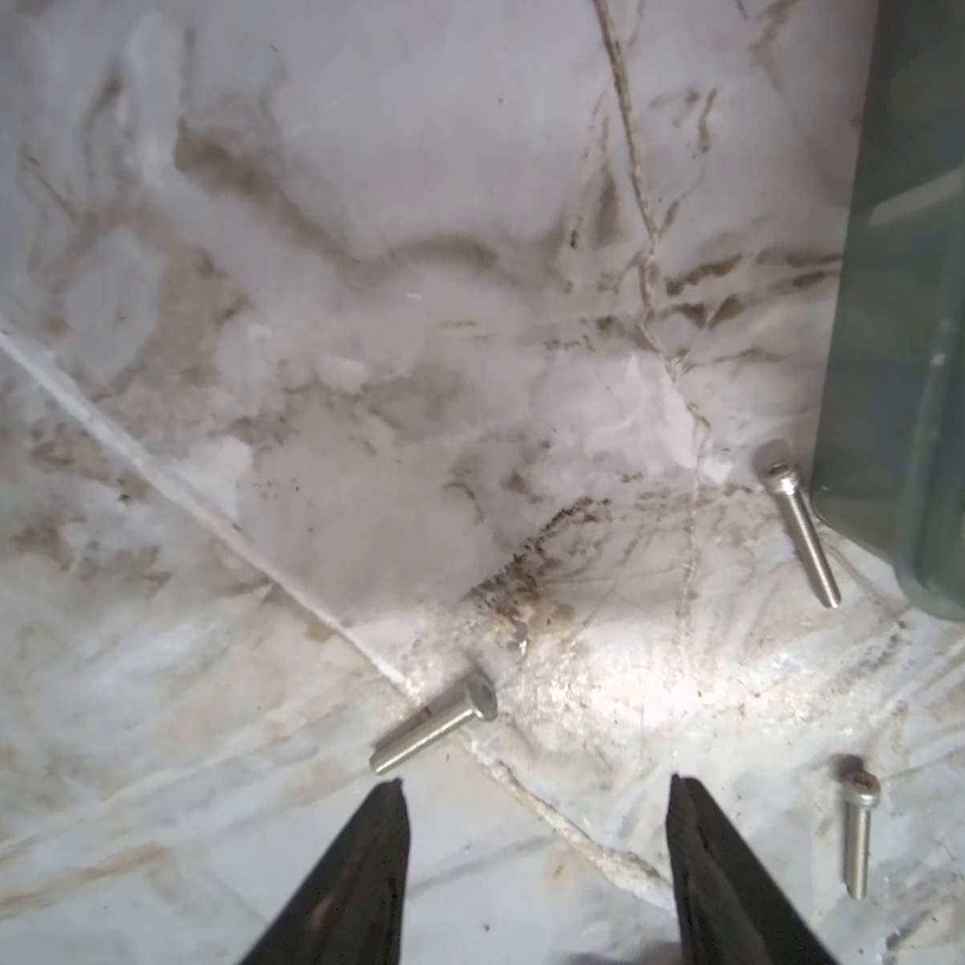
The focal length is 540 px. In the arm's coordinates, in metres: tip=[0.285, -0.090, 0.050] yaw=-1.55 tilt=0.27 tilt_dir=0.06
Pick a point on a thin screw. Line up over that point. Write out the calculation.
Thin screw: pixel (780, 477)
Spot straight below the gripper: (540, 681)
Offset right in the picture ≈ 0.056 m
Offset up in the picture ≈ 0.050 m
Picture right, in the arm's axes = (cos(yaw), sin(yaw)) = (cos(-1.55), sin(-1.55)) = (0.021, -1.000)
Picture up, in the arm's axes = (-sin(yaw), cos(yaw)) = (1.000, 0.021)
Move = offset right × picture right + offset up × picture up = 0.056 × (0.021, -1.000) + 0.050 × (1.000, 0.021) = (0.051, -0.055) m
New position = tip + move = (0.285, -0.090) + (0.051, -0.055) = (0.336, -0.145) m
Length of the move = √(0.051² + (-0.055)²) = 0.075 m
Lined up already (within 0.02 m)? 0.075 ≥ 0.02, so no
